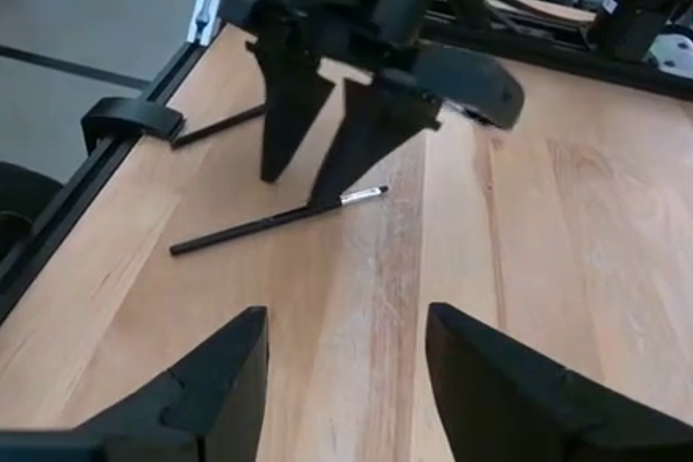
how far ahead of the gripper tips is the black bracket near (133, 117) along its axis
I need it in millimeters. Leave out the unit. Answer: 247
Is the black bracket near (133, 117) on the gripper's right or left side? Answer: left
